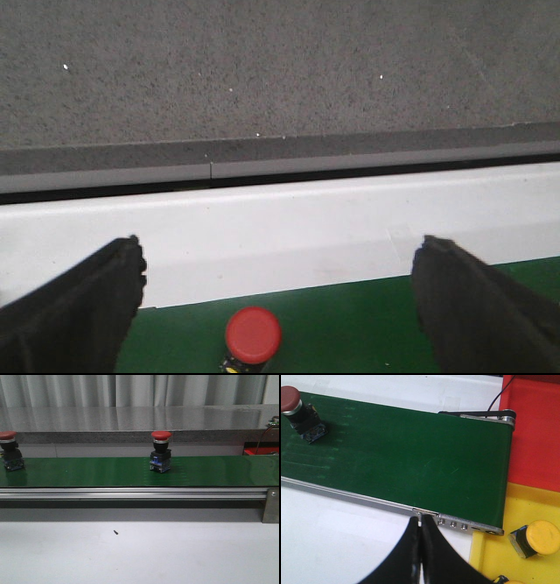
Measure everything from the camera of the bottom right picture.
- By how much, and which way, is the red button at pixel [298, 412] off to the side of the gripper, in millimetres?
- 155 mm left
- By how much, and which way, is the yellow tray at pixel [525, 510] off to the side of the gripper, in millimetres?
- 156 mm right
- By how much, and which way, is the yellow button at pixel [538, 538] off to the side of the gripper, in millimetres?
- 130 mm right
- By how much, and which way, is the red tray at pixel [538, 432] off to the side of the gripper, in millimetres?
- 204 mm right
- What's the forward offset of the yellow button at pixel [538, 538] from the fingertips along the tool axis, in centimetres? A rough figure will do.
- 11 cm
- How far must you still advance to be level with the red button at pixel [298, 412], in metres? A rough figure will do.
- 0.18 m
